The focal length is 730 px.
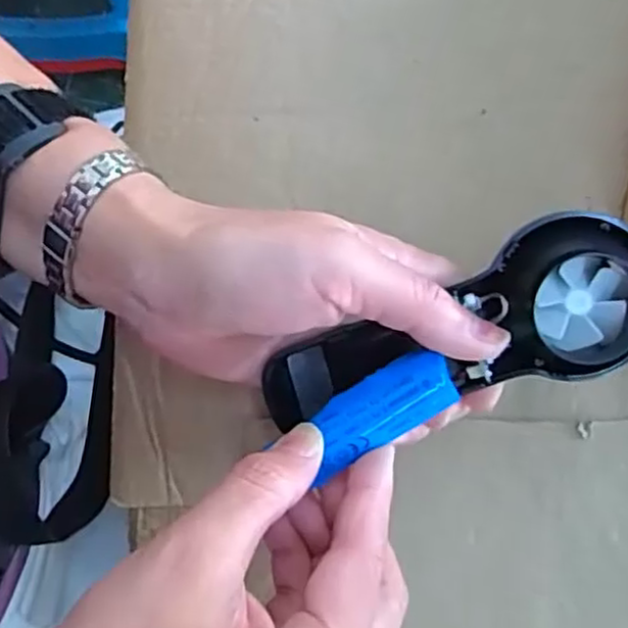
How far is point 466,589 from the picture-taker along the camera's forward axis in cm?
31.8

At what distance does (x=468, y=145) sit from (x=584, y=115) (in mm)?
60

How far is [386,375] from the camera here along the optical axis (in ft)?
0.860

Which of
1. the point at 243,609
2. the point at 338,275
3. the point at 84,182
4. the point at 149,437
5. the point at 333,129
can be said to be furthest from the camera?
the point at 333,129

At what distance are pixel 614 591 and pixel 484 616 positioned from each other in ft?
0.191

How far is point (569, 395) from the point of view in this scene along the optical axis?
334 millimetres

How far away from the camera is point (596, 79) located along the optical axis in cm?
36.9

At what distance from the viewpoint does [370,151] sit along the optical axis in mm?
363

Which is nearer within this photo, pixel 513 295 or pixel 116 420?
pixel 513 295

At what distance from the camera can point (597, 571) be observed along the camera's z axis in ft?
1.061

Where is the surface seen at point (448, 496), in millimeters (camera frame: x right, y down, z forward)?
(59, 81, 324)

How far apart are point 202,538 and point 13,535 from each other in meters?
0.137

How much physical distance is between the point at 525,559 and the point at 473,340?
128 mm

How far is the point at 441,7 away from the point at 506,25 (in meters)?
0.034

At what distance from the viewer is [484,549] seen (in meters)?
0.322

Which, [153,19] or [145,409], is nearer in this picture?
[145,409]

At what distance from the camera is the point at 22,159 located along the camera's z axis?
10.34 inches

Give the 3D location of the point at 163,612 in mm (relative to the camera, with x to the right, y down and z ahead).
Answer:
(-41, 81, 199)

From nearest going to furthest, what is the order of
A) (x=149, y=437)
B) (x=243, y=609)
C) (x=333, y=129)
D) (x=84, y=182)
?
1. (x=243, y=609)
2. (x=84, y=182)
3. (x=149, y=437)
4. (x=333, y=129)

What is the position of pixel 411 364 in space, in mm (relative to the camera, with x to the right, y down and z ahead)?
(34, 18, 259)

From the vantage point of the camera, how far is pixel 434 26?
37.3 cm

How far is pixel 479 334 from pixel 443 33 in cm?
19.3
